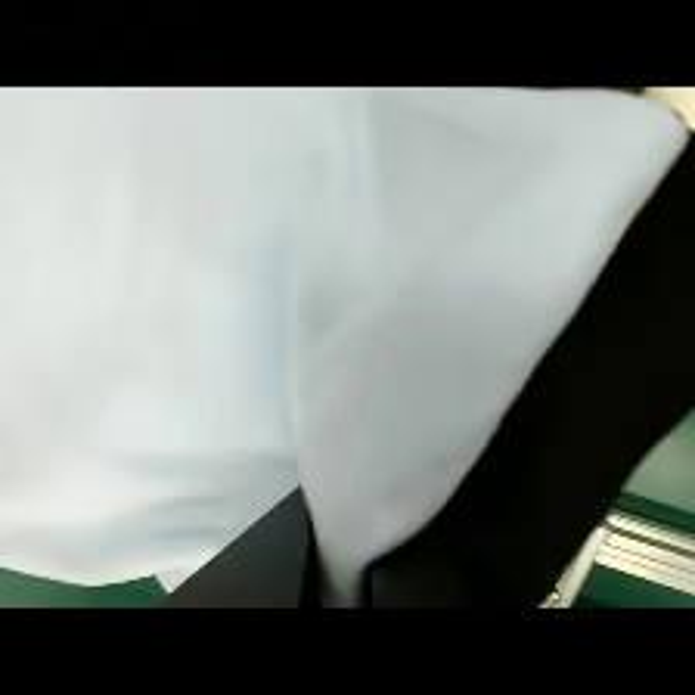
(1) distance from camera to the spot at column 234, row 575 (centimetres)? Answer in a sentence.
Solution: The depth is 11.5cm.
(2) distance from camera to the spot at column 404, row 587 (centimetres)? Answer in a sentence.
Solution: The depth is 11.2cm.
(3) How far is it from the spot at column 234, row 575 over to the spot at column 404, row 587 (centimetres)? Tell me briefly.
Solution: About 2.7cm.
